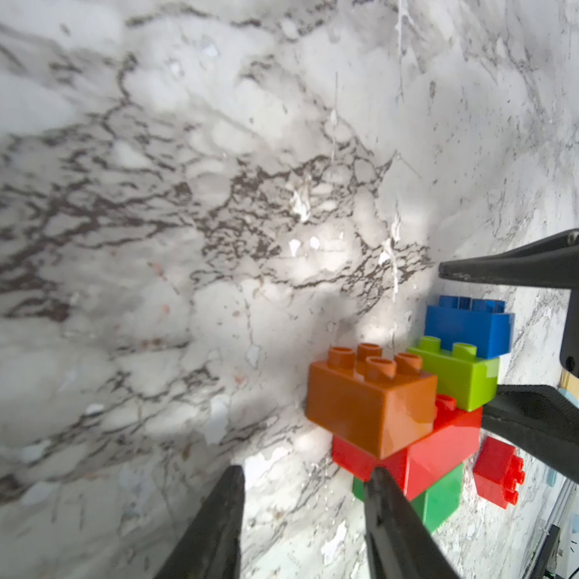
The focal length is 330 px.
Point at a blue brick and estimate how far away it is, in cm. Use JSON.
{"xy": [463, 320], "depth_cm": 14.7}
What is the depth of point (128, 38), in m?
0.072
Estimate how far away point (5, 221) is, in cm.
6.2
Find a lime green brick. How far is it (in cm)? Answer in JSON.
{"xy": [467, 375], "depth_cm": 12.9}
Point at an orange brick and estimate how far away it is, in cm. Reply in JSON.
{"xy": [370, 394], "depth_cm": 9.4}
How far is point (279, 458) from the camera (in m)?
0.112
